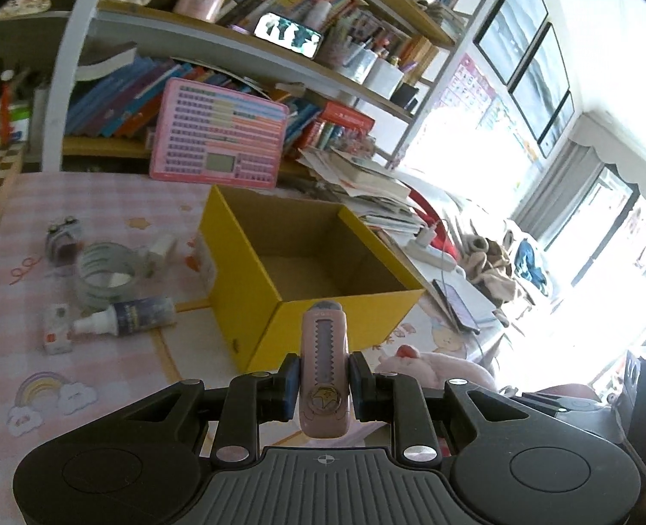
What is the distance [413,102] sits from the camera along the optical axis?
89.5 cm

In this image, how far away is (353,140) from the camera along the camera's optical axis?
37.63 inches

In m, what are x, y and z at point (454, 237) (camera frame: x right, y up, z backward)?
(0.742, 0.150, -1.704)

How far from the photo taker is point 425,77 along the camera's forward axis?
907 mm

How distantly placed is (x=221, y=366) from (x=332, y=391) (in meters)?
0.245

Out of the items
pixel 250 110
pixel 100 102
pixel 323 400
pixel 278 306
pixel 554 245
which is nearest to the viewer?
pixel 323 400

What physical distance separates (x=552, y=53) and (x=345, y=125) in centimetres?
200.3

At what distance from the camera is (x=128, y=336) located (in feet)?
0.966

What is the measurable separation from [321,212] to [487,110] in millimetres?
1690

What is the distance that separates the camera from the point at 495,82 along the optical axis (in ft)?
4.760

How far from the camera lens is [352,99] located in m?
1.107

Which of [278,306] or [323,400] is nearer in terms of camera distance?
[323,400]

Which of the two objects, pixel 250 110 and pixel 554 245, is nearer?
pixel 250 110

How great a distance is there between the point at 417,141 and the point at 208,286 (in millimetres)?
1404

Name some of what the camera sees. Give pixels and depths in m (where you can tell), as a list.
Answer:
- spray bottle (129,319): 0.281 m
- yellow box (249,262): 0.313 m
- tiny carton (57,328): 0.236 m
- clear tape roll (106,270)
- pink utility knife (325,369): 0.125 m
- pink checked tablecloth (112,202): 0.459 m

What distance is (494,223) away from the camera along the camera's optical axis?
223.0cm

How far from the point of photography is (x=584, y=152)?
271.9 cm

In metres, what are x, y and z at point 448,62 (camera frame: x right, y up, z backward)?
(0.388, 0.640, -0.813)
